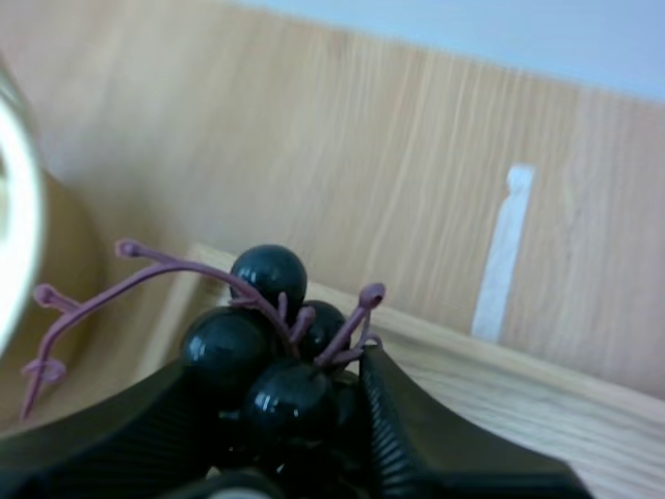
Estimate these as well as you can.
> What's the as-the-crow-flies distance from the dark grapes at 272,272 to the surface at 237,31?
about 18.2 cm
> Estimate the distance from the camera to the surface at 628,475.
about 15.4 cm
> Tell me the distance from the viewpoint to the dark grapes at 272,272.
about 11.1 cm
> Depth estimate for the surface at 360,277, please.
about 18.8 cm
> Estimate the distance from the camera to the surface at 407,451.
about 6.0 cm
